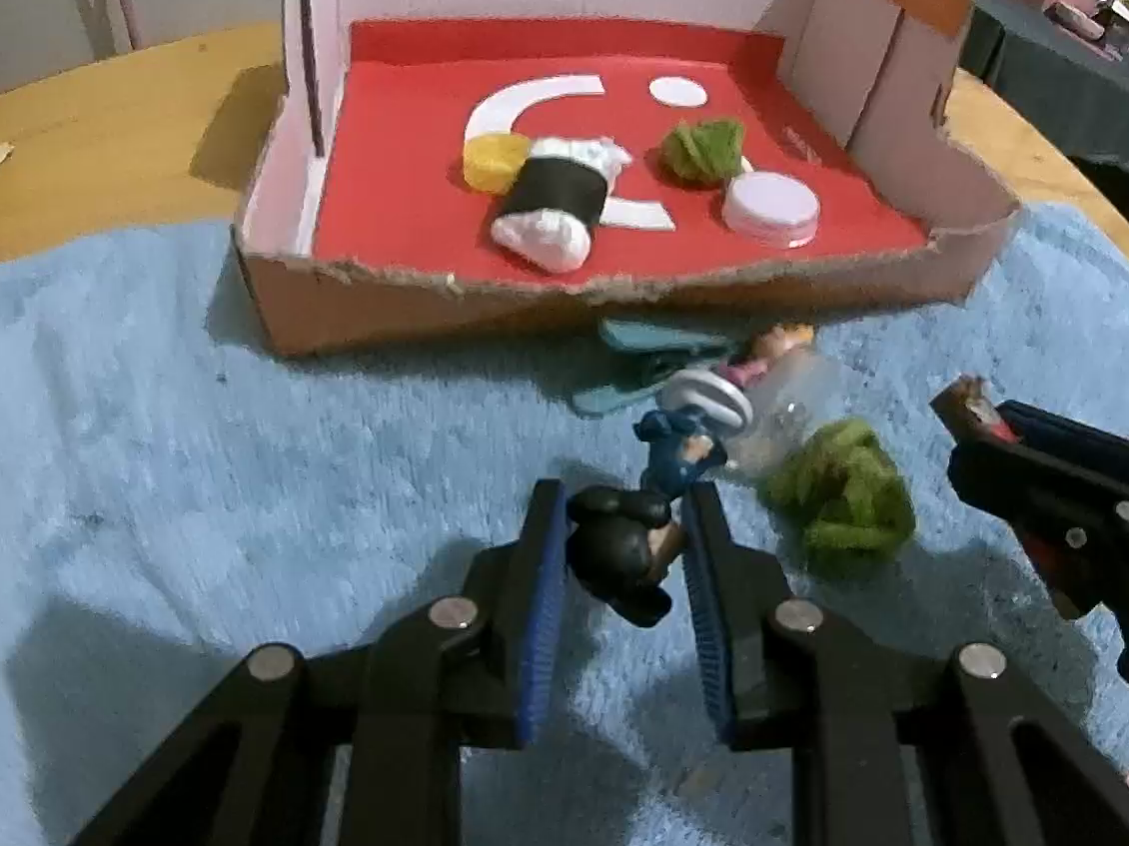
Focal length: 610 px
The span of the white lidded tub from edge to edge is 4 centimetres.
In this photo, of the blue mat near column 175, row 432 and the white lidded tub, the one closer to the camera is the blue mat.
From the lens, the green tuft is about 15 centimetres away.
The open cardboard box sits 16 centimetres from the camera.
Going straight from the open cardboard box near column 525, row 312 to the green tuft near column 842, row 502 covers 10 centimetres.
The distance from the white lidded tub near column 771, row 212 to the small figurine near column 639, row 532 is 16 centimetres.
